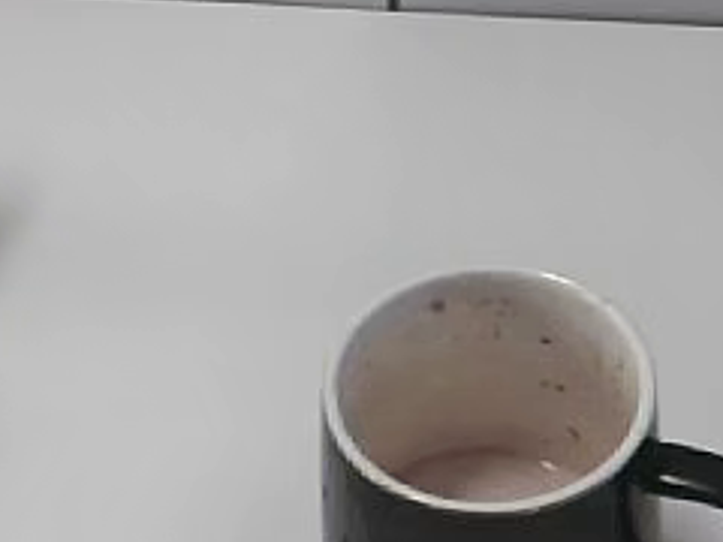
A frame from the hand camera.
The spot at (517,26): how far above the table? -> about 0 inches
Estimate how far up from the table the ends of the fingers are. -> about 10 inches
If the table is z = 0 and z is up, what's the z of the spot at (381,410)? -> about 2 inches
